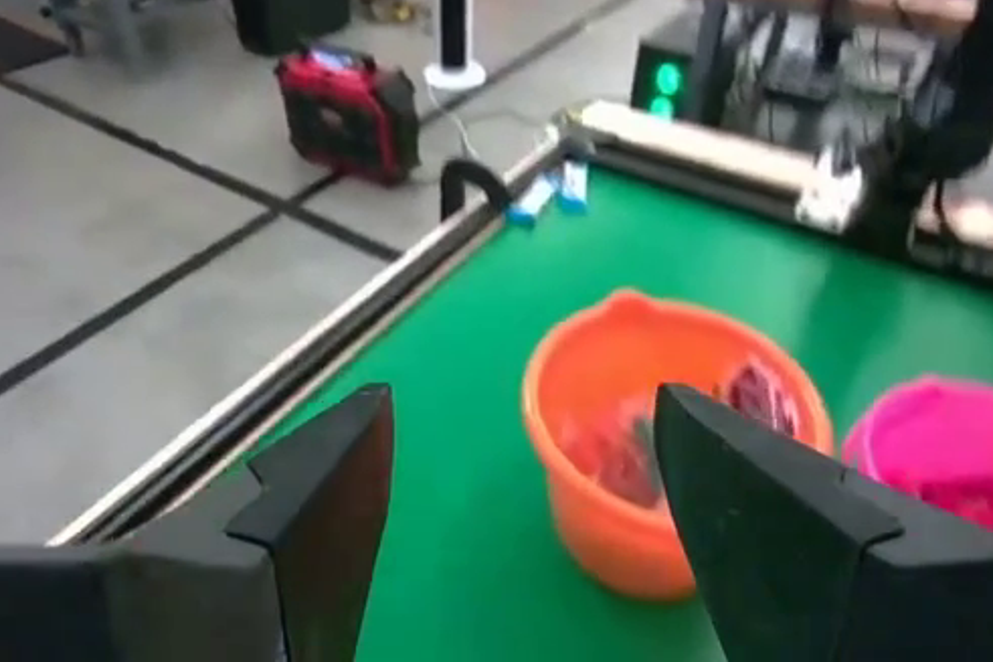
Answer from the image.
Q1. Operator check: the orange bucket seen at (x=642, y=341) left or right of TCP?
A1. Right.

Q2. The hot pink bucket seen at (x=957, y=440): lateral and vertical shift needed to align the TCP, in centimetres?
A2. Right by 29.5cm, then down by 16.6cm.

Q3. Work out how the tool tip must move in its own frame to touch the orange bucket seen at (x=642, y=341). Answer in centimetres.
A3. Right by 10.1cm, then down by 11.6cm, then forward by 30.4cm.

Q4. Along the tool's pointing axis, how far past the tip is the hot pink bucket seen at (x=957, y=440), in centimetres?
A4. About 26.1cm.

